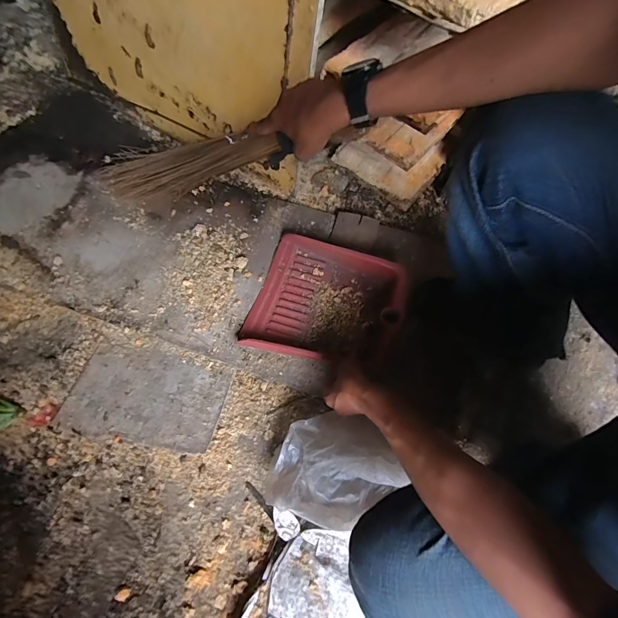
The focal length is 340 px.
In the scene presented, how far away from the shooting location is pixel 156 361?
0.644m

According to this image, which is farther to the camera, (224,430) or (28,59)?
(28,59)

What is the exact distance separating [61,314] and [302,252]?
505 millimetres

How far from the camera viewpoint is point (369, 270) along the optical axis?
68.7cm

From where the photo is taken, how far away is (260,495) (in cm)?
55.7

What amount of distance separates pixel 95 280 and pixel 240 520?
551 millimetres

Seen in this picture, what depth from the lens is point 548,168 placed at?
29.3cm

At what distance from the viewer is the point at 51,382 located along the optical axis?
0.615 m

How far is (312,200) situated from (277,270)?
225 millimetres

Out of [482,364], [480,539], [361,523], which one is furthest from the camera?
[482,364]

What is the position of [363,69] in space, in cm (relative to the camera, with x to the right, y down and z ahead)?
(5.2, -23.0, 32.9)

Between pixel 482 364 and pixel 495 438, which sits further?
pixel 482 364

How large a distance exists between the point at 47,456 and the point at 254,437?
335 mm

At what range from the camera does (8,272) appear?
71.7cm

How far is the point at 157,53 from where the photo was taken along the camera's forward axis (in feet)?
2.510

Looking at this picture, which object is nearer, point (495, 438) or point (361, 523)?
point (361, 523)

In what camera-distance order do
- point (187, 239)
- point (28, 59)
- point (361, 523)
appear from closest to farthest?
point (361, 523) < point (187, 239) < point (28, 59)

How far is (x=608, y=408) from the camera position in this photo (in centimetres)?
66.7

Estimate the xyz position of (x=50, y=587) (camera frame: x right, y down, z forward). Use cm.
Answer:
(-37.8, 40.7, 50.1)

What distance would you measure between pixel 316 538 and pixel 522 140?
0.562 metres

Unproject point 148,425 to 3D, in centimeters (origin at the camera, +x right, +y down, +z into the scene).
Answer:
(-27.4, 19.8, 58.3)

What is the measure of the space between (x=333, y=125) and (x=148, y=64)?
696mm

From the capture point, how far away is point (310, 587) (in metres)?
0.477
